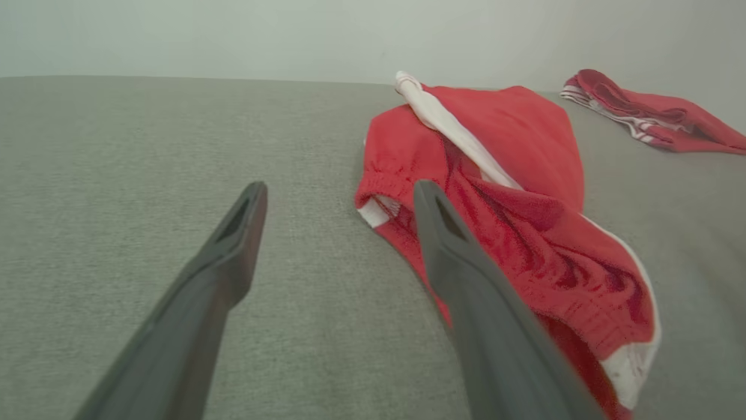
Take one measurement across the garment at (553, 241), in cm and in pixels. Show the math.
Real size ≈ 21.2 cm
Endpoints: (385, 112), (658, 322)
Size in pixels = √((658 − 385)² + (322 − 112)²) = 344 px
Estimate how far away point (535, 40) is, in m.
0.692
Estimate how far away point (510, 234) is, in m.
0.228
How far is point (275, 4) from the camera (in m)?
0.574
